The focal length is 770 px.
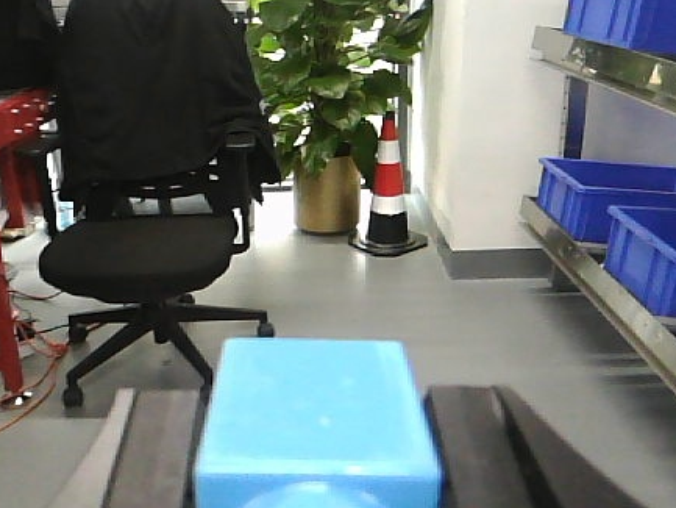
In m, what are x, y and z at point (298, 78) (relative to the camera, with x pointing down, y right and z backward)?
(-0.608, -0.134, -2.680)

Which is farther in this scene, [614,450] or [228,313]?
[228,313]

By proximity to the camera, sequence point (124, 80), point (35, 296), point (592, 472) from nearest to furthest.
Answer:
point (592, 472) < point (124, 80) < point (35, 296)

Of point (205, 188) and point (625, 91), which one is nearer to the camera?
point (625, 91)

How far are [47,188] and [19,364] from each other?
476 millimetres

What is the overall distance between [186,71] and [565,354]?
131.9 cm

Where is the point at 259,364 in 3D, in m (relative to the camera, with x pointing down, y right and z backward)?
(0.015, -0.010, -0.102)

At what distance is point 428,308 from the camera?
2.475 meters

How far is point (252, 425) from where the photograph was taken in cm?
9.1

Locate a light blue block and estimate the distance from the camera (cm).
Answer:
(314,424), 9.3 cm

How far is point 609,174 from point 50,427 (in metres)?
1.693

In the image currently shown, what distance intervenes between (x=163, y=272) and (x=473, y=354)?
91.5 cm

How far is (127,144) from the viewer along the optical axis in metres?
2.157

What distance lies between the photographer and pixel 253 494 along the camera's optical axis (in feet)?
0.282

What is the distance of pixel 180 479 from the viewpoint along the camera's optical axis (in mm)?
88

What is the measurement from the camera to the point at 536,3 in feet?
7.648

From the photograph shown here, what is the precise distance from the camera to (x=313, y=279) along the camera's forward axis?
271.2 cm

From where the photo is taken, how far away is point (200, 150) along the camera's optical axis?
2.186 meters
